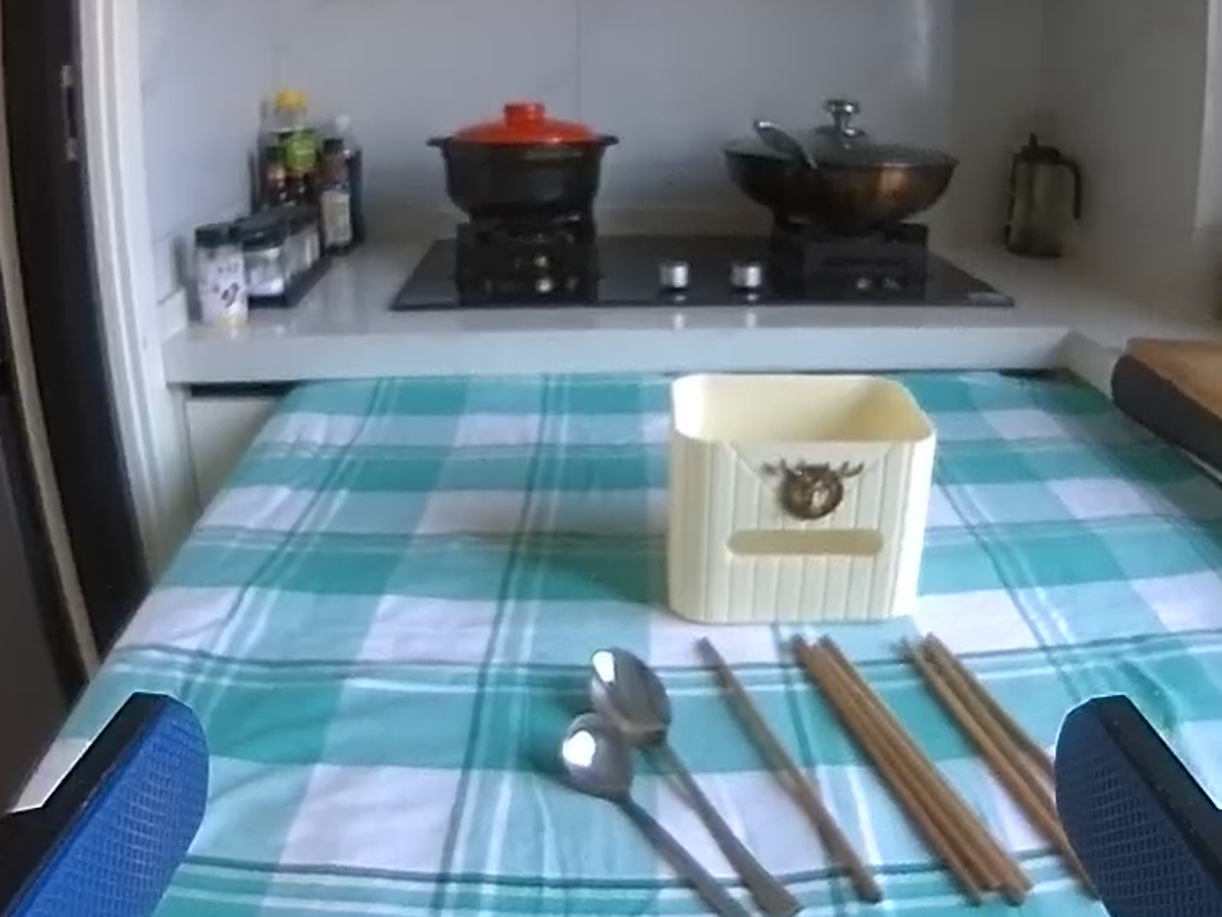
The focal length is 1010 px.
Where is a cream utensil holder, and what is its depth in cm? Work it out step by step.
Position in the image: (795, 474)
Endpoints: (670, 497), (927, 500)
Apparent size = √((927 - 670)² + (500 - 497)²) = 257 px
Actual size ≈ 16.1 cm
Depth = focal length · actual size / apparent size = 1010 · 16.1 / 257 = 63.3 cm
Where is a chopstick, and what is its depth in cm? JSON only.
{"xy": [759, 731], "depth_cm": 52.5}
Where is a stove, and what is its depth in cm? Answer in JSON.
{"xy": [495, 260], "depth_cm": 128.8}
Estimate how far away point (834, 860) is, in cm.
43.3
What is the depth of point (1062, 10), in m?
1.455
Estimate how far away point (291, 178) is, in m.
1.394
